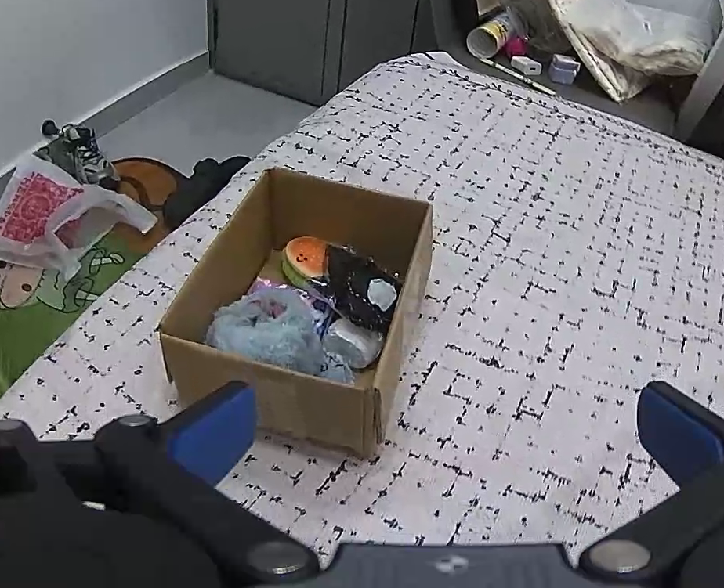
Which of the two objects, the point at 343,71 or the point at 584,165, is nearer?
the point at 584,165

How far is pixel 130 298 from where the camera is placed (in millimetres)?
509

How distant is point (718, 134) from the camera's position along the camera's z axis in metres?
1.005

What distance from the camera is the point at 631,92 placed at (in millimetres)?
926

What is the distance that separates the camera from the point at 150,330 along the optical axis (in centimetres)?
48.9

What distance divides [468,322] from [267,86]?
4.802 feet

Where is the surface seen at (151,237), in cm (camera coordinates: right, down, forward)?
(-46.5, -11.5, 122.1)

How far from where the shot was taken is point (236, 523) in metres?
0.071

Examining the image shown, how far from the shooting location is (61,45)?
4.109 feet

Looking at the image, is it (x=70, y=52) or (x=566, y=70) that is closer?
(x=566, y=70)

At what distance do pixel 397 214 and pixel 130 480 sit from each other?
1.426 ft

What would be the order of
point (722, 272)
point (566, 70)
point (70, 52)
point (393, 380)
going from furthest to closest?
point (70, 52)
point (566, 70)
point (722, 272)
point (393, 380)

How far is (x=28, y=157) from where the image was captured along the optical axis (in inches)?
46.27

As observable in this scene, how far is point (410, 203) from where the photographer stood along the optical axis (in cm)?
48.9

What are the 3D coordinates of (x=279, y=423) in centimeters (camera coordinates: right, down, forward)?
(-6.0, 9.3, 40.8)

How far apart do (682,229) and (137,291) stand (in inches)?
23.62

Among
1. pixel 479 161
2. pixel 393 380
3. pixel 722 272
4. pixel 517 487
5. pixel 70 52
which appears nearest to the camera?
pixel 517 487

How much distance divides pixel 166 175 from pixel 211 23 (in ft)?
2.139

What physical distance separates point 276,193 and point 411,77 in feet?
1.374

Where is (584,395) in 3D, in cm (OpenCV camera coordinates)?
(18.2, 8.7, 45.6)

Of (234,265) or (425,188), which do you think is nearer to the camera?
(234,265)

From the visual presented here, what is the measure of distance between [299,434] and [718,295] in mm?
448

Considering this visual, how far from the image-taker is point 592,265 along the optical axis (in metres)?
0.567
